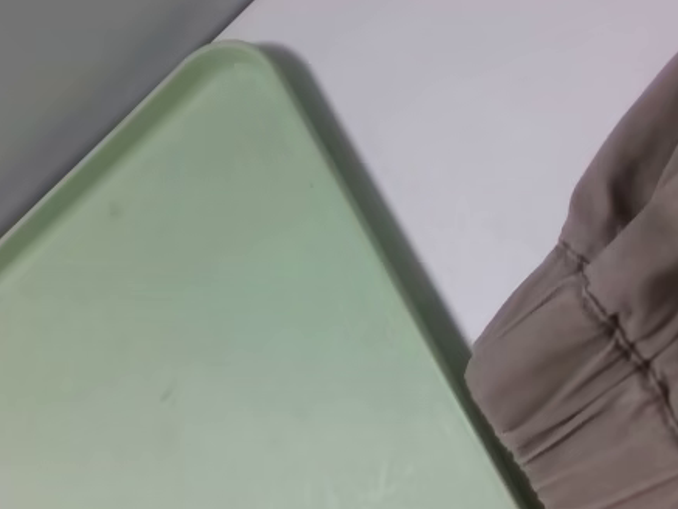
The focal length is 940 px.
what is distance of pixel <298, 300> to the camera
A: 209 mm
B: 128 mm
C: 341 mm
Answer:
C
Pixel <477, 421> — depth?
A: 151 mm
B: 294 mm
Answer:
B
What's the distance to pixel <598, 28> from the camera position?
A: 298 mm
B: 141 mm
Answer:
A
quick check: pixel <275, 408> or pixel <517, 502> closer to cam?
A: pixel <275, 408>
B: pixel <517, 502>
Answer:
B
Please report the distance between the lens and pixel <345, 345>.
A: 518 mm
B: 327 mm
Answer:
B
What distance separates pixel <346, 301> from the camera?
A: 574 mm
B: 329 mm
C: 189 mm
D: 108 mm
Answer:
B
